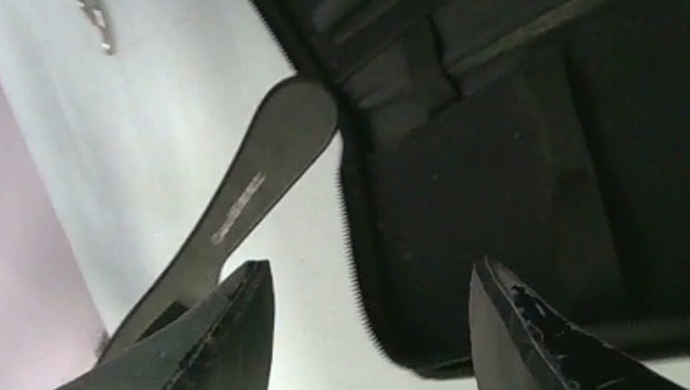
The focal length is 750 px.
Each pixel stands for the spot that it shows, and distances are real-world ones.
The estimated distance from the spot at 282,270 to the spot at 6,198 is 0.453 meters.
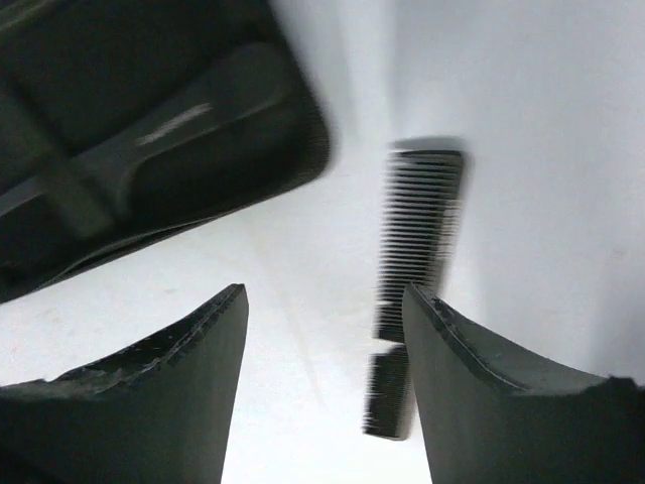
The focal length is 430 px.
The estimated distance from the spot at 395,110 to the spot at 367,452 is 0.217 meters.
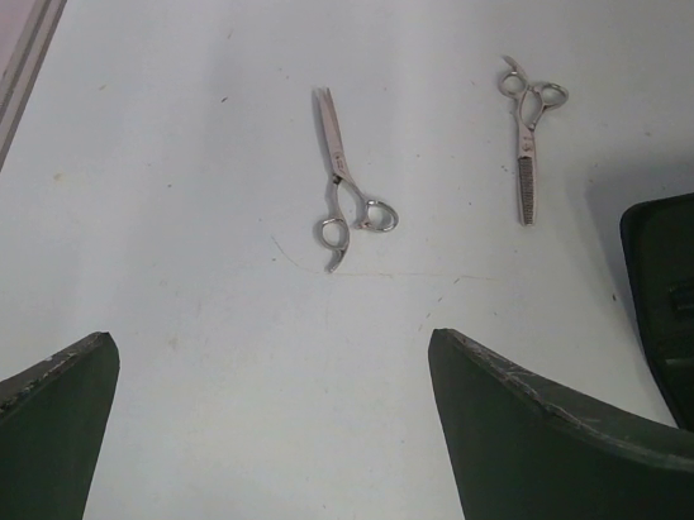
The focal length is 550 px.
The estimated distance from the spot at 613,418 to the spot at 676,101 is 0.489 meters.
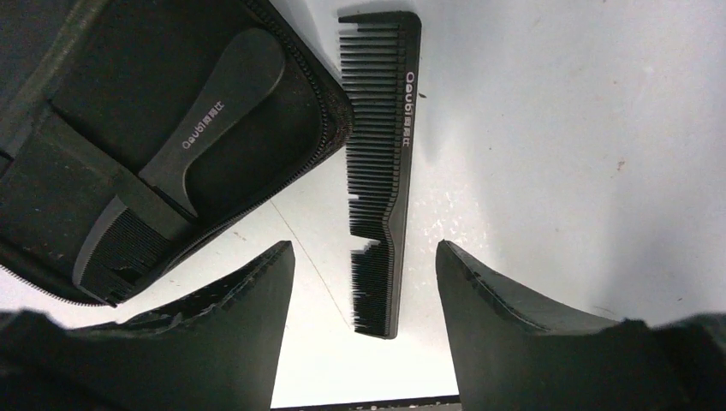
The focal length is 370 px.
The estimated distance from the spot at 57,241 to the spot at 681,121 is 0.310 meters.
